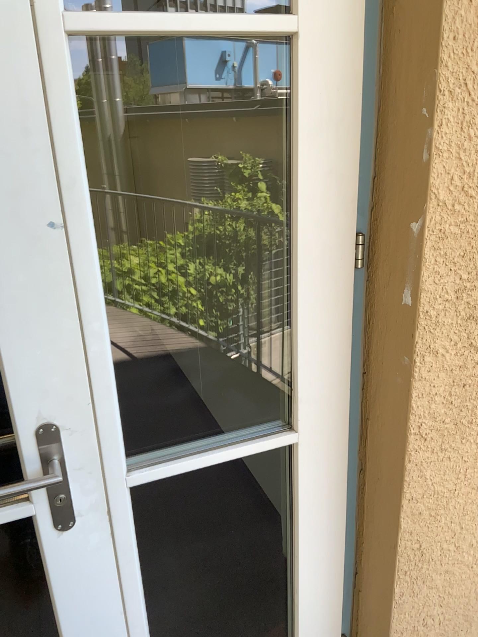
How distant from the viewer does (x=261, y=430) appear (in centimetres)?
113

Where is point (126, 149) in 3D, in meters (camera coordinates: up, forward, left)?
(1.17, 3.85, 0.80)

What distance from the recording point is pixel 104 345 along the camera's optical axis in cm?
92

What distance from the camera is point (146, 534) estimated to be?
2135 mm

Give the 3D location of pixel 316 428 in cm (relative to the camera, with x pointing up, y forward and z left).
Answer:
(-25, 114, -17)

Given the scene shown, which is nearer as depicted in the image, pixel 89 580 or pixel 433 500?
pixel 89 580

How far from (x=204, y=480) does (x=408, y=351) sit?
64.2 inches

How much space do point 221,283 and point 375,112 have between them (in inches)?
53.7

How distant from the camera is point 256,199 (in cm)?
180

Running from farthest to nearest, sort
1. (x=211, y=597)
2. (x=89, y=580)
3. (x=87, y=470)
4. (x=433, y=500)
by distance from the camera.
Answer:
(x=211, y=597), (x=433, y=500), (x=89, y=580), (x=87, y=470)

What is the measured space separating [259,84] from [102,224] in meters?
2.35

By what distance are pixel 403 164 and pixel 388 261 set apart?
0.60 feet

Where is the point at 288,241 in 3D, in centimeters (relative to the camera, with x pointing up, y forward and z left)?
(13, 102, -10)

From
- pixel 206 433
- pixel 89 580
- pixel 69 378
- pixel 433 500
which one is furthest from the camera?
pixel 206 433

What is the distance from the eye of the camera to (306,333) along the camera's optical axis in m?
1.06

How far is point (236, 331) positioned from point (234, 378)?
0.24 m

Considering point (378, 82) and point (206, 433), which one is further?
point (206, 433)

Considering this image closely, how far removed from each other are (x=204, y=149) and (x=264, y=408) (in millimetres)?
1148

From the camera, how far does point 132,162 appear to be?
3.86m

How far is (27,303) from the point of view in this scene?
849 mm

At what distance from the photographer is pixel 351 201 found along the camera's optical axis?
1.02 metres

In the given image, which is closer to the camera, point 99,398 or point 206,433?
point 99,398

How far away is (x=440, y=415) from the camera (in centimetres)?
107
